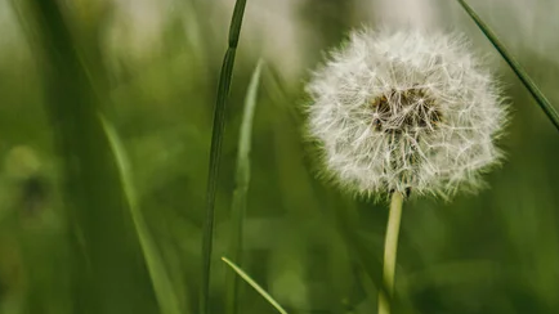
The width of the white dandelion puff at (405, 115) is 46 mm.
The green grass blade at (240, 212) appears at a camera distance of 244 mm.
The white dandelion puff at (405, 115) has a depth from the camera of 247 mm.
